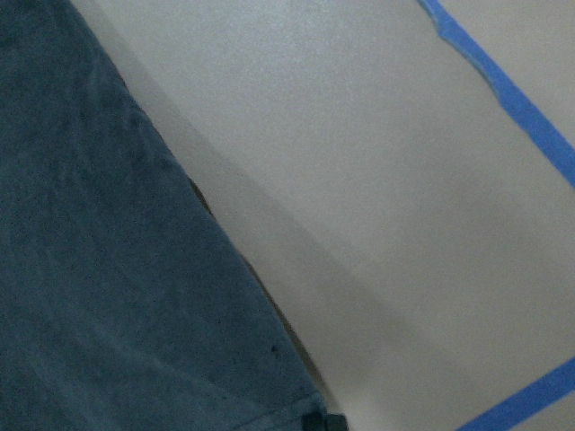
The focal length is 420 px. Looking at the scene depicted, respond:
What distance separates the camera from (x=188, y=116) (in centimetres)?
21.5

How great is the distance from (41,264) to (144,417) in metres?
0.093

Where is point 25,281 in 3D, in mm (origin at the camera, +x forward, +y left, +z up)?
(211, 134, -34)

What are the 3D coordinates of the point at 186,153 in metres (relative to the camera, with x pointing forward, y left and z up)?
(0.213, 0.052, 0.031)

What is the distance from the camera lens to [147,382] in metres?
0.189

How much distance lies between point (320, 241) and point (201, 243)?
0.056 metres

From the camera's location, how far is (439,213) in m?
0.179

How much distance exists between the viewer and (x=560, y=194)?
16.8 centimetres

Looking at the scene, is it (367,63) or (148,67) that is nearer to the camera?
(367,63)

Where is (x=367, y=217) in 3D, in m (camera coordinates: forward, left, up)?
(0.187, -0.036, -0.002)

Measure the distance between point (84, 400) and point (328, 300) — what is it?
124 millimetres

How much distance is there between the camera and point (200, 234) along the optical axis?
19.8 centimetres

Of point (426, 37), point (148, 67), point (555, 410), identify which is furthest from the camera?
point (148, 67)

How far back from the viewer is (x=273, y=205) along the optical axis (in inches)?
7.83

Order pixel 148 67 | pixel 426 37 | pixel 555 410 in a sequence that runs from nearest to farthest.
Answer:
1. pixel 555 410
2. pixel 426 37
3. pixel 148 67

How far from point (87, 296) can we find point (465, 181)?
7.27 inches

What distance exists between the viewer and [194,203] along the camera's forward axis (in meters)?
0.203

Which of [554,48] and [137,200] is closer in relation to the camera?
[554,48]

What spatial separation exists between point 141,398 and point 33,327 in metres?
0.069

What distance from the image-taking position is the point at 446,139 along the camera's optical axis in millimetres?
182

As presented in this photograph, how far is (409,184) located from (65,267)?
0.566ft

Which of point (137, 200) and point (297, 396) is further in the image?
point (137, 200)

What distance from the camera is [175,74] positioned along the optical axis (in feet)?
0.719
